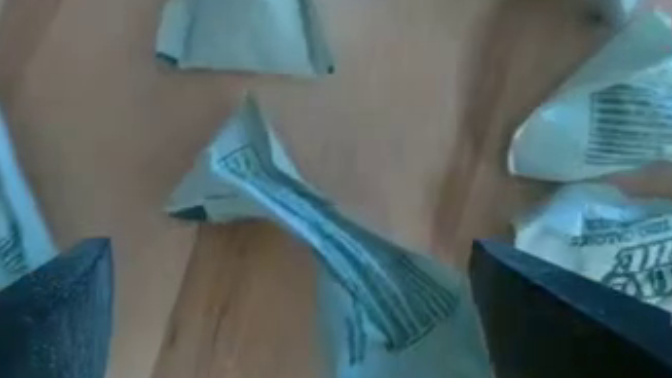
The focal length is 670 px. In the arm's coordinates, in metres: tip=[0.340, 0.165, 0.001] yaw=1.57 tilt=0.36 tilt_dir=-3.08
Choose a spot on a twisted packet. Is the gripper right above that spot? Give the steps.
Twisted packet: pixel (340, 272)
Where the gripper would land: (305, 263)
Offset right in the picture ≈ 0.004 m
Offset up in the picture ≈ 0.001 m
Picture right, in the arm's axes = (cos(yaw), sin(yaw)) = (cos(1.57), sin(1.57)) = (0.001, 1.000)
Picture up, in the arm's axes = (-sin(yaw), cos(yaw)) = (-1.000, 0.001)
Move = offset right * picture right + offset up * picture up = 0.004 * (0.001, 1.000) + 0.001 * (-1.000, 0.001) = (-0.001, 0.004) m
New position = tip + move = (0.340, 0.165) + (-0.001, 0.004) = (0.339, 0.169) m
Length of the move = sqrt((-0.001)^2 + 0.004^2) = 0.004 m
Lined up (within 0.02 m)? 0.004 < 0.02, so yes
